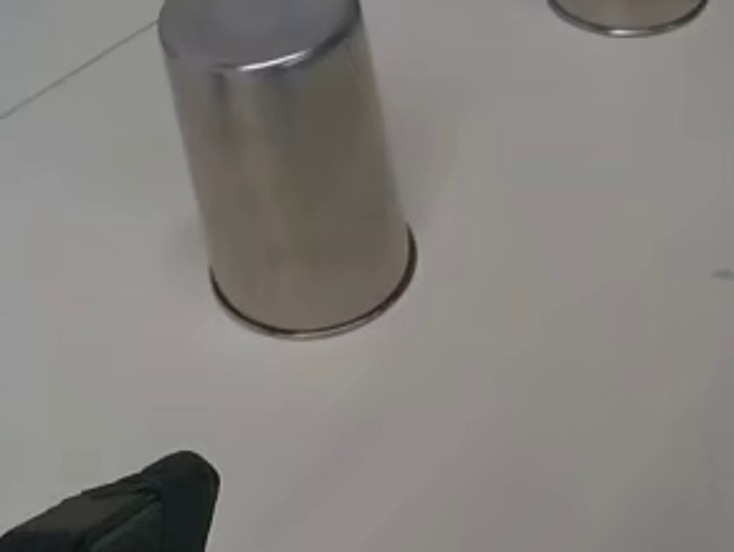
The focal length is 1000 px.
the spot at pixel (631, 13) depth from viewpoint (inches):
13.7
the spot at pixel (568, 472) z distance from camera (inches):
9.2
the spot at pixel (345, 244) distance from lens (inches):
10.3
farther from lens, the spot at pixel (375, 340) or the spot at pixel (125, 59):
spot at pixel (125, 59)
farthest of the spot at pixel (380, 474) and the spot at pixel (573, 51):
spot at pixel (573, 51)
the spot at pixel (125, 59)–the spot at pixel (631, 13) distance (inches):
6.9
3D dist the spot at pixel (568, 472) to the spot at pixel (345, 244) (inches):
3.2
